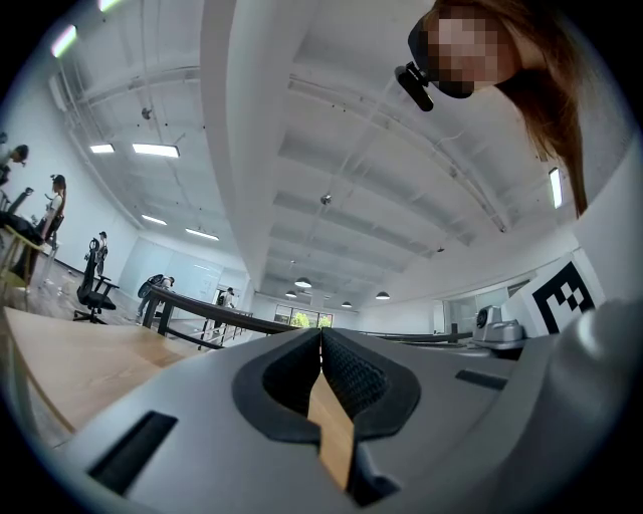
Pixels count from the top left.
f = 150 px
Query: From the camera, how far is the surface at [212, 248]?
Result: 17.4 feet
Query: How far does the surface at [378, 185] lie from the point of view of this shot?
Result: 9.6 feet
Query: Estimate the distance from the camera to the surface at [252, 205].
Result: 7.8 feet
Query: How far apart, point to point, are the surface at [391, 188] and the surface at [212, 248]?
Result: 21.0 feet
Query: Check whether the distance from the camera to the surface at [210, 250] is below 30 feet.
Result: yep
